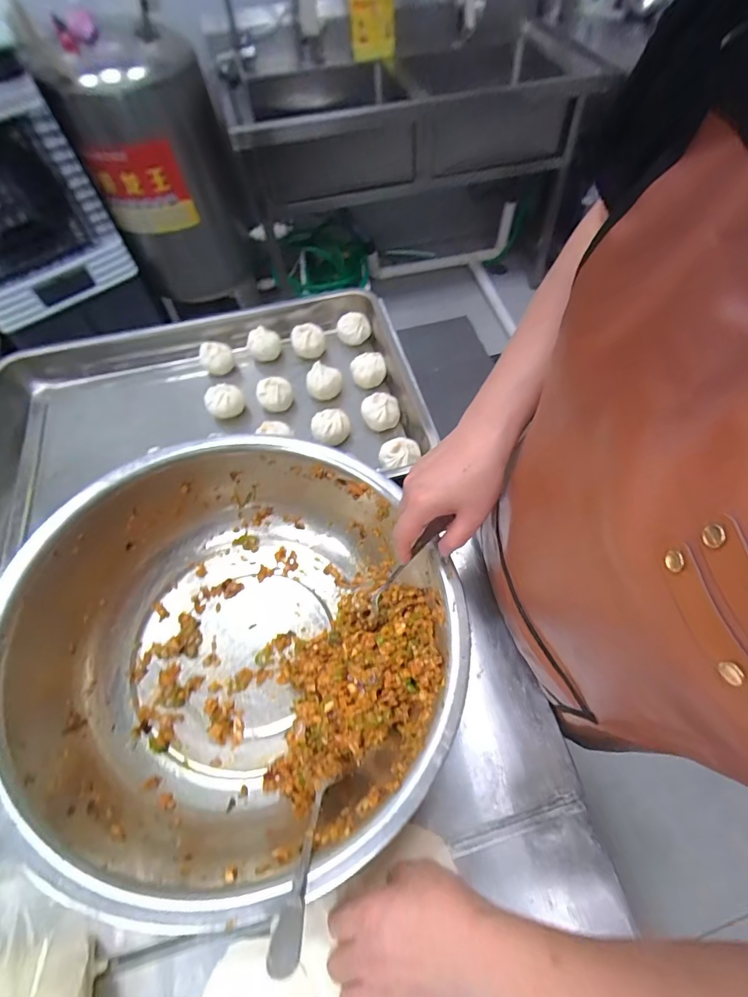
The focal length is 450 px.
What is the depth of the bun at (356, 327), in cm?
75.2
